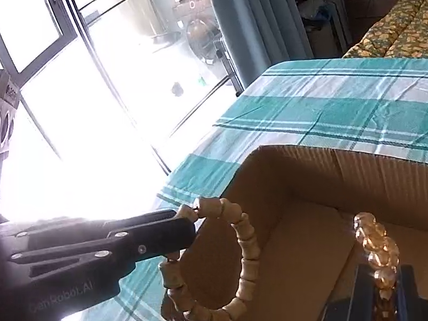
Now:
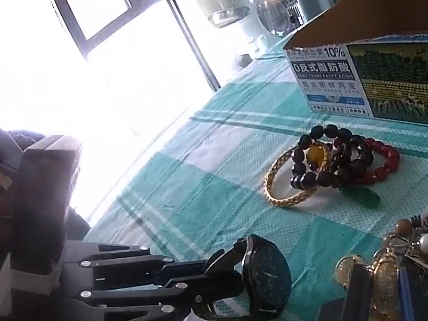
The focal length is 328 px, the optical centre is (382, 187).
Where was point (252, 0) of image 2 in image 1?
[182, 25]
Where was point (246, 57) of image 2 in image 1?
[178, 86]
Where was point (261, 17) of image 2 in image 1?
[190, 43]
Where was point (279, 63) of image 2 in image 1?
hidden
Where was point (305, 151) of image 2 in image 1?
out of view
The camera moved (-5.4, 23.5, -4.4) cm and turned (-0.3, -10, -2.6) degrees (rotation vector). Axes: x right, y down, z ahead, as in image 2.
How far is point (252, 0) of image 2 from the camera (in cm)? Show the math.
In image 1: (182, 25)
Lens distortion: too large to triangulate
Depth by eye ≈ 230.7 cm
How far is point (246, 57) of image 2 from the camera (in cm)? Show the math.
In image 1: (178, 86)
Lens distortion: too large to triangulate
Depth by eye ≈ 276.9 cm
